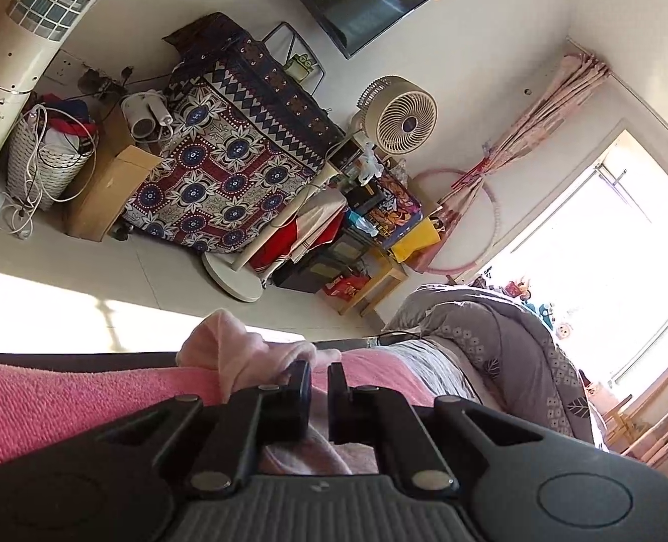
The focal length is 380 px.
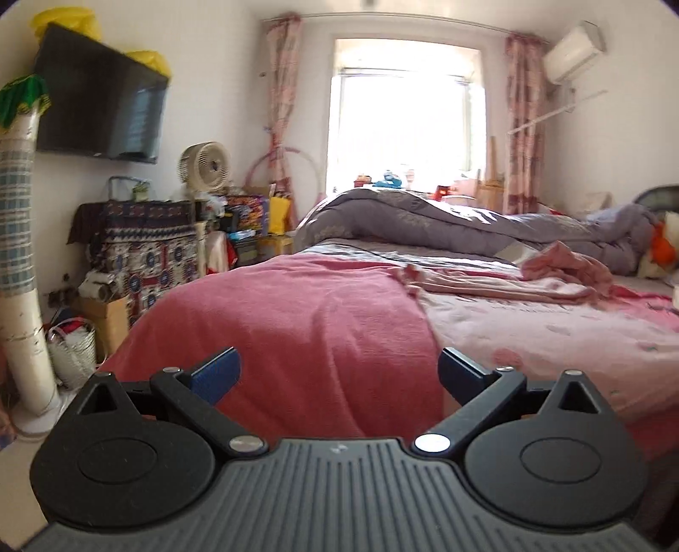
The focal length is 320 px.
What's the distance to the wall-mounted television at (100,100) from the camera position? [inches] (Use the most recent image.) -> around 35.3 inches
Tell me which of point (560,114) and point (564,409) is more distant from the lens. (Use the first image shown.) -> point (560,114)
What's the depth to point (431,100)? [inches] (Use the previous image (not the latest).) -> around 44.7 inches
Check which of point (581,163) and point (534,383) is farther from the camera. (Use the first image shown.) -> point (581,163)
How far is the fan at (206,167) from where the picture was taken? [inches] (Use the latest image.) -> around 54.9 inches
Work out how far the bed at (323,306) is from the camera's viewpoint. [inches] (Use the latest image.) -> around 12.7 inches
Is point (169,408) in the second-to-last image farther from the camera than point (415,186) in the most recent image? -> no
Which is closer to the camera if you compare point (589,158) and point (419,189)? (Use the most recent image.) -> point (589,158)
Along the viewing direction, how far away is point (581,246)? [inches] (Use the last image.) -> around 42.1 inches
